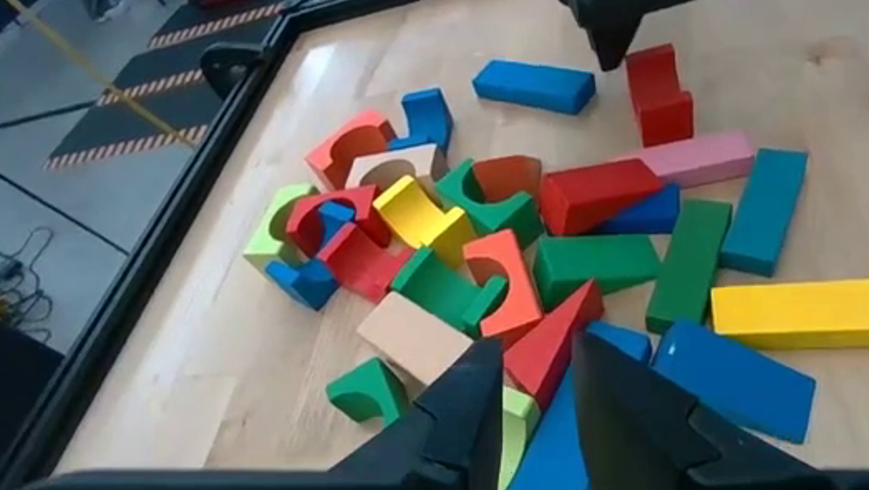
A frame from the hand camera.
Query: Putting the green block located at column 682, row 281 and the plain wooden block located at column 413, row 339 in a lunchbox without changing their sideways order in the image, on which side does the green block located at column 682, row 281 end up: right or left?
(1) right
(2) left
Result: 1
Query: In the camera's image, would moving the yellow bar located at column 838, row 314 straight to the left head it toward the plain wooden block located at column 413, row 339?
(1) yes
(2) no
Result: 1
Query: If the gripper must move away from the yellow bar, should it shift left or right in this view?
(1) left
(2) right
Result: 1
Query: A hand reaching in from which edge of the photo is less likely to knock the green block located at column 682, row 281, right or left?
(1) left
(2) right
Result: 1
